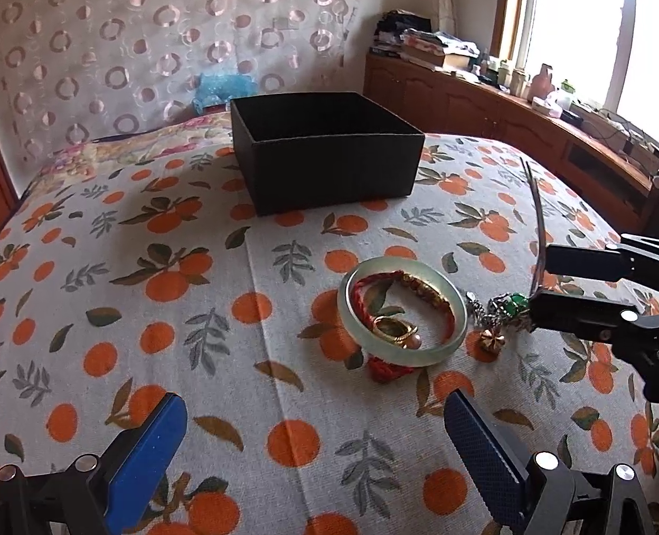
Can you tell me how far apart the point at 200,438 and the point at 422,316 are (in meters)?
0.13

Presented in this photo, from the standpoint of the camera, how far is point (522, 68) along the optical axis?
4.801 ft

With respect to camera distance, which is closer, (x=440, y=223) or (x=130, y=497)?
(x=130, y=497)

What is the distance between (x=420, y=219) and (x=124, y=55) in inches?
79.40

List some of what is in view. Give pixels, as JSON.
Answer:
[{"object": "bangle", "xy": [402, 312]}]

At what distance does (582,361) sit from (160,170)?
0.38m

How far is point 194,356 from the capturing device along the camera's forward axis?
0.14 meters

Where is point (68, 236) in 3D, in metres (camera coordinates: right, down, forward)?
(-0.210, -0.032, 0.201)

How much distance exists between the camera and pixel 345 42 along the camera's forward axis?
1.81m

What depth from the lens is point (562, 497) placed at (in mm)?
44

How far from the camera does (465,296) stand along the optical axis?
0.18 m

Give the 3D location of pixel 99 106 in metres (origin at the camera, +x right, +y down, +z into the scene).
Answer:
(-1.342, -1.013, 1.402)

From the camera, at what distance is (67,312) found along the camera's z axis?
150 mm

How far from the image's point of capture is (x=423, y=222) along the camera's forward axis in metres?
0.24

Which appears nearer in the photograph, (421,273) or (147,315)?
(147,315)

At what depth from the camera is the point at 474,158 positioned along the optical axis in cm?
35.5

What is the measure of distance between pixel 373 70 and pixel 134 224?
223.7 cm

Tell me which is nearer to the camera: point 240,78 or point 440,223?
point 440,223
